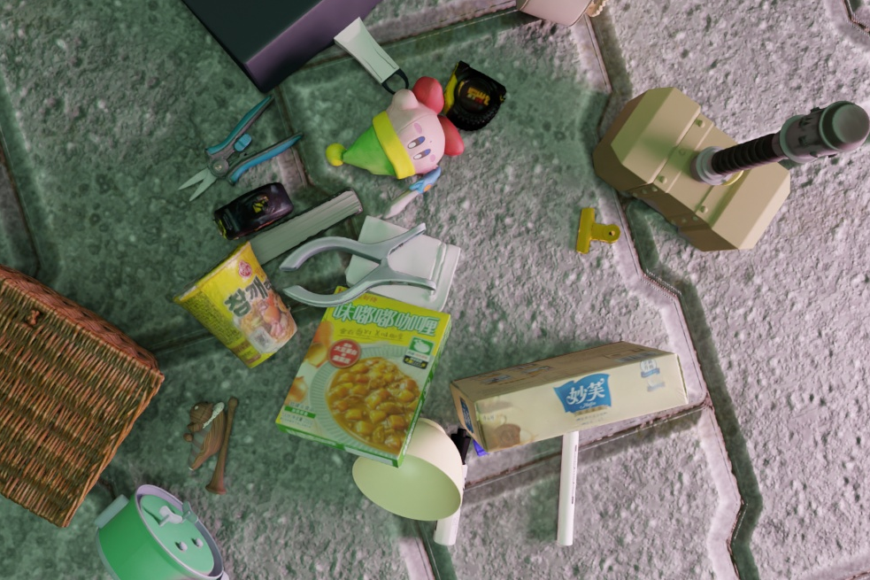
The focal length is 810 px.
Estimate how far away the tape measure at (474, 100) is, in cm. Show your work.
Edges: (487, 75), (457, 127)
Physical size ≈ 6.7 cm
Size in pixels = √((487 − 457)² + (127 − 75)²) = 60 px
Depth = focal length × physical size ÷ size in pixels = 810 × 6.7 ÷ 60 = 90.5 cm
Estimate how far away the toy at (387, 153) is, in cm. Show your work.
Edges: (330, 163), (436, 79)
Physical size ≈ 14.8 cm
Size in pixels = √((436 − 330)² + (163 − 79)²) = 135 px
Depth = focal length × physical size ÷ size in pixels = 810 × 14.8 ÷ 135 = 88.8 cm
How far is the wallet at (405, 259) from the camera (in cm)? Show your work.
Edges: (351, 256), (449, 291)
Physical size ≈ 11.5 cm
Size in pixels = √((449 − 351)² + (291 − 256)²) = 104 px
Depth = focal length × physical size ÷ size in pixels = 810 × 11.5 ÷ 104 = 89.6 cm
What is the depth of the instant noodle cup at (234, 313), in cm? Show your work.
Edges: (210, 271), (274, 354)
Physical size ≈ 11.0 cm
Size in pixels = √((274 − 210)² + (354 − 271)²) = 105 px
Depth = focal length × physical size ÷ size in pixels = 810 × 11.0 ÷ 105 = 84.9 cm
